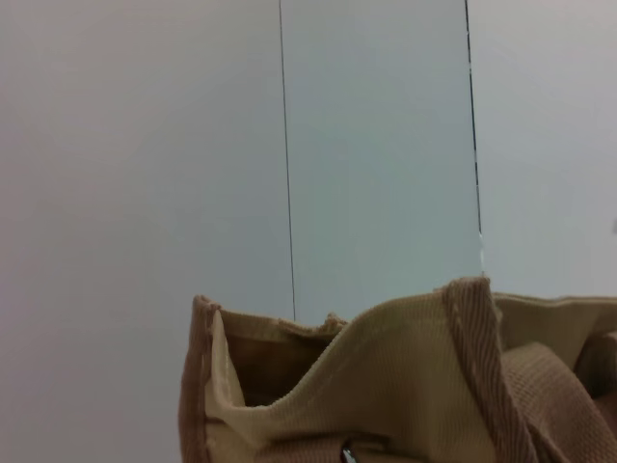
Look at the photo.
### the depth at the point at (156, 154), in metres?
Looks like 0.522 m.

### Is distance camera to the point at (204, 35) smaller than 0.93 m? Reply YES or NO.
YES.

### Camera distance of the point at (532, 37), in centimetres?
I'd estimate 91.0 cm.

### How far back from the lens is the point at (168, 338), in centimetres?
51.6 cm from the camera.

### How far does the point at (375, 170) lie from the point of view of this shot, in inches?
I'd estimate 30.2 in.

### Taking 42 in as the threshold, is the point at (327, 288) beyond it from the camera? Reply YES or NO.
NO.

